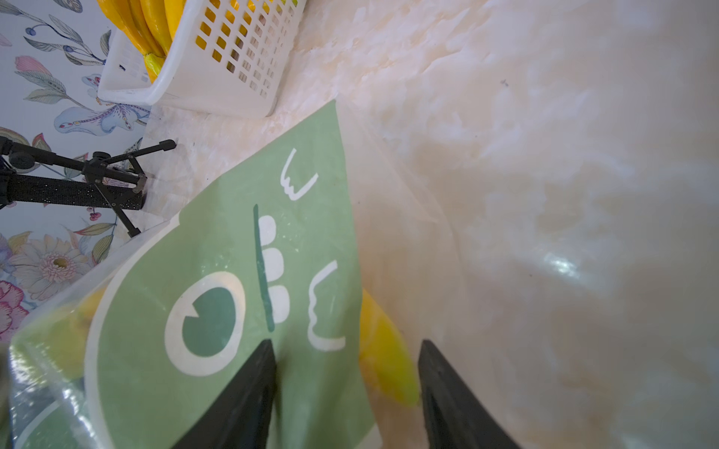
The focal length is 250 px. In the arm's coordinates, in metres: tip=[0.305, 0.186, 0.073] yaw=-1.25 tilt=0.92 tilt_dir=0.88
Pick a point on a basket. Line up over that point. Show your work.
Basket: at (221, 73)
Going straight down, the gripper lands at: (352, 358)
Error right in the picture: about -0.129 m
Error up in the picture: about 0.183 m
Picture right, in the arm's axes = (cos(yaw), sin(yaw)) = (cos(-1.25), sin(-1.25)) = (0.315, -0.949)
Picture up, in the arm's axes = (-sin(yaw), cos(yaw)) = (0.949, 0.315)
Move = error right * picture right + error up * picture up = -0.129 * (0.315, -0.949) + 0.183 * (0.949, 0.315) = (0.133, 0.180) m
New position = tip + move = (0.305, 0.186) + (0.133, 0.180) = (0.438, 0.366) m
Distance to move = sqrt(0.133^2 + 0.180^2) = 0.224 m
Already lined up (within 0.02 m)? 0.224 >= 0.02, so no
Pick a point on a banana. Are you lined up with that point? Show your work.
Banana: at (158, 31)
Going straight down, the gripper lands at: (352, 358)
Error right in the picture: about -0.284 m
Error up in the picture: about 0.313 m
Picture right, in the arm's axes = (cos(yaw), sin(yaw)) = (cos(-1.25), sin(-1.25)) = (0.315, -0.949)
Picture up, in the arm's axes = (-sin(yaw), cos(yaw)) = (0.949, 0.315)
Move = error right * picture right + error up * picture up = -0.284 * (0.315, -0.949) + 0.313 * (0.949, 0.315) = (0.208, 0.368) m
New position = tip + move = (0.305, 0.186) + (0.208, 0.368) = (0.513, 0.554) m
Distance to move = sqrt(0.208^2 + 0.368^2) = 0.423 m
Lined up (within 0.02 m)? 0.423 >= 0.02, so no
